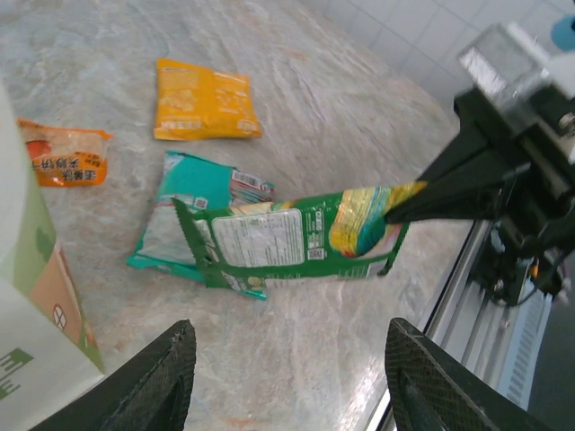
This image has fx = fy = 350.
Question: Seen from the camera, is the motion left or right when the hand shifts sideways from where the green packet near 254,247 is to where the orange-red packet near 66,156 is?
Answer: Left

Question: When painting this scene from back to front, would the green packet near 254,247 be painted before the orange packet near 204,103?
Answer: No

Question: Would it be incorrect to say the green packet near 254,247 sits farther from the lens than the orange-red packet near 66,156?
Answer: Yes

Question: Dragging the orange-red packet near 66,156 to the left in the image: toward the centre or away from the centre?
Answer: Away from the centre

Question: If a loop walks image rows from top to bottom, which of the green packet near 254,247 or the orange-red packet near 66,156 does it hit first?
Answer: The orange-red packet

